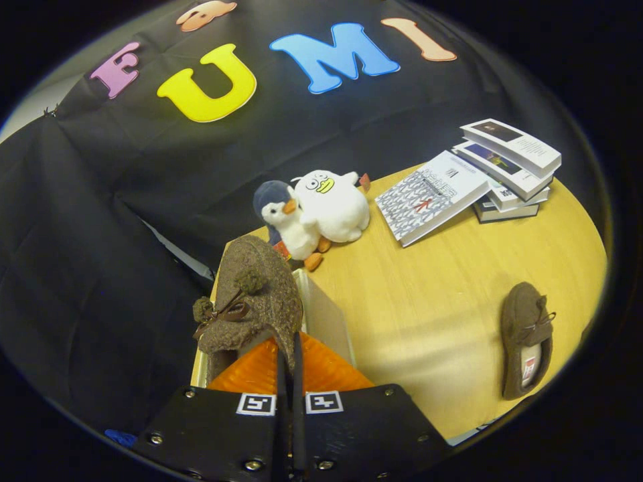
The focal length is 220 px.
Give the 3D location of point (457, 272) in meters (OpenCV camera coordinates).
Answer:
(0.259, 0.062, 0.355)

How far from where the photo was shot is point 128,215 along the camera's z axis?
0.679 metres

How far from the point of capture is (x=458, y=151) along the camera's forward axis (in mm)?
428

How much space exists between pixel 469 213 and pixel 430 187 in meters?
0.113

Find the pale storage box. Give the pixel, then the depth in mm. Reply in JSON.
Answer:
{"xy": [327, 314], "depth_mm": 324}

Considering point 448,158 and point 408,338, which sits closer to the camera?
point 408,338

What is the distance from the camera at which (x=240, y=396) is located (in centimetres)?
5.9

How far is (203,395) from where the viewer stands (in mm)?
55

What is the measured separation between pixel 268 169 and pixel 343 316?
1.959ft

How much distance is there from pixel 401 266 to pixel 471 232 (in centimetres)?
17.7

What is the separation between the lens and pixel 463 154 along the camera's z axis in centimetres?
41.4

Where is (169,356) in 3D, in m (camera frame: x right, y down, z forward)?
(-0.587, 0.534, 0.603)

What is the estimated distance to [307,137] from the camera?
2.142 feet

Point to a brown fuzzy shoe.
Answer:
[256, 301]

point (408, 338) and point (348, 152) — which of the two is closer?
point (408, 338)

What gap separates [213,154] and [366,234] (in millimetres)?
592

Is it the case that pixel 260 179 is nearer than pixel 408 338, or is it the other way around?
pixel 408 338

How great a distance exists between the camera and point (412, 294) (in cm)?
37.6

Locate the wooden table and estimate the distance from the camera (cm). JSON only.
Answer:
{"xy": [424, 314], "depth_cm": 34.0}

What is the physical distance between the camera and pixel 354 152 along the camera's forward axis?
0.704 m
